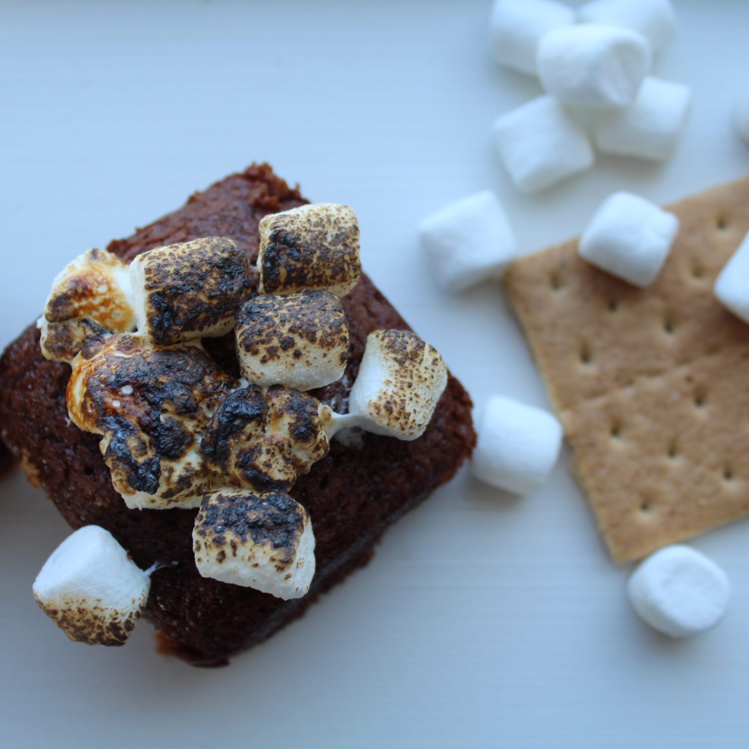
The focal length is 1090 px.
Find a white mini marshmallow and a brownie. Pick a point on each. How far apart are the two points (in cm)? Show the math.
White mini marshmallow: pixel (93, 588), depth: about 16.2 cm
Brownie: pixel (325, 491), depth: about 17.1 cm
Gap in the image plane: about 3.6 cm
Depth gap = 17.1 - 16.2 = 0.9 cm
Straight-line distance = sqrt(gap in the image plane^2 + depth gap^2) = sqrt(3.6^2 + 0.9^2) = 3.7 cm
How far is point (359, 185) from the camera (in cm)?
21.3
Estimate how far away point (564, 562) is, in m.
0.207
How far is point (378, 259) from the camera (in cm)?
21.2
